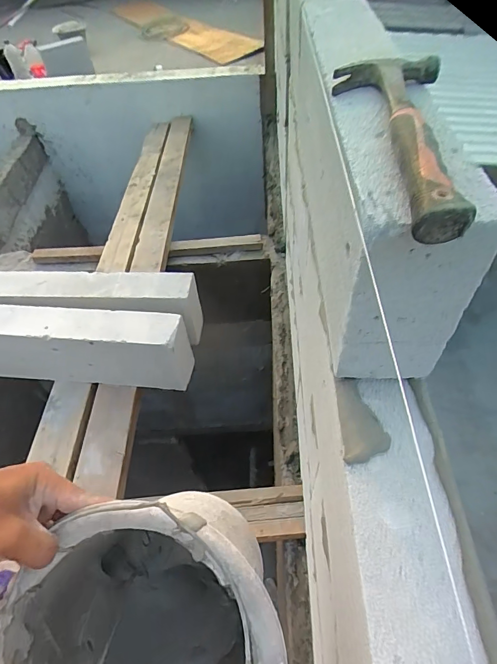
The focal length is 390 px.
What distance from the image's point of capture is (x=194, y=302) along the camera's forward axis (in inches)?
39.57

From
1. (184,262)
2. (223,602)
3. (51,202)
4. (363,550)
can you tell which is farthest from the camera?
(51,202)

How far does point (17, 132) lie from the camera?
2.19 meters

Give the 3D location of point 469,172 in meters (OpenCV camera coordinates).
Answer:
(0.175, -0.126, 0.312)

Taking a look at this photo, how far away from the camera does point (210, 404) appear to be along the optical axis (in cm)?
226.6

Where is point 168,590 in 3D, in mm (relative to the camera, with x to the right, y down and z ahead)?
(-93, 298, 456)

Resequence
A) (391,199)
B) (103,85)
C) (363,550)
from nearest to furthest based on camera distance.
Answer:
(391,199) → (363,550) → (103,85)

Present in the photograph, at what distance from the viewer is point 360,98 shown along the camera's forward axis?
15.79 inches

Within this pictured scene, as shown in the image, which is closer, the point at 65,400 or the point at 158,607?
the point at 158,607

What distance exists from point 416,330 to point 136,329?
72.2cm

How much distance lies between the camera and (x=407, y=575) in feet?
1.04

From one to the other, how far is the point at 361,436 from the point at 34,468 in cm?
29.0

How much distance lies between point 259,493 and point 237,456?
5.852 ft

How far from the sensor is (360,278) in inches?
12.32

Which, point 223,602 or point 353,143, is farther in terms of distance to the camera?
point 223,602

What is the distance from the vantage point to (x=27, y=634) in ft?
1.15

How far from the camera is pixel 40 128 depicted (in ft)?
7.04

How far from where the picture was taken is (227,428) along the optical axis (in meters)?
2.60

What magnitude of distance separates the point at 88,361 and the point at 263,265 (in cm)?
76.5

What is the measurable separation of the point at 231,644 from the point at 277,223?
1.42 meters

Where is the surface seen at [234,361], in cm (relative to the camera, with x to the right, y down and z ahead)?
(-7.1, 15.0, 202.5)

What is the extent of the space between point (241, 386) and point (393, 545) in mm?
1828
